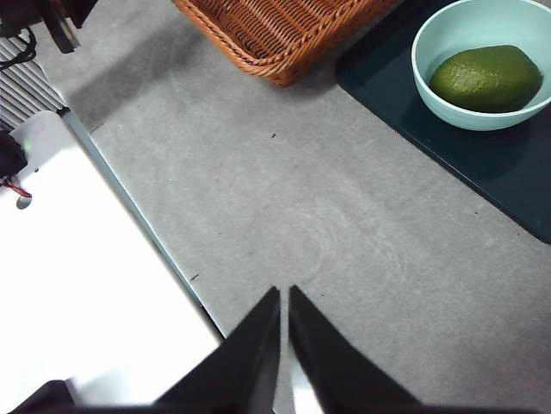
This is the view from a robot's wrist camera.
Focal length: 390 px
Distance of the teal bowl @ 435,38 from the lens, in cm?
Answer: 34.3 centimetres
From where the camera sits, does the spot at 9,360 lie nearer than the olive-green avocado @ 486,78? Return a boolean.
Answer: False
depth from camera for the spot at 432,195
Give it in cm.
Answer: 33.4 centimetres
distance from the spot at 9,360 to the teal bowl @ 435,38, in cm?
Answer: 48.5 centimetres
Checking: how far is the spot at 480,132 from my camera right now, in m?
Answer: 0.341 metres
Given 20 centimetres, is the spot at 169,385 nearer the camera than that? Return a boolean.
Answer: False
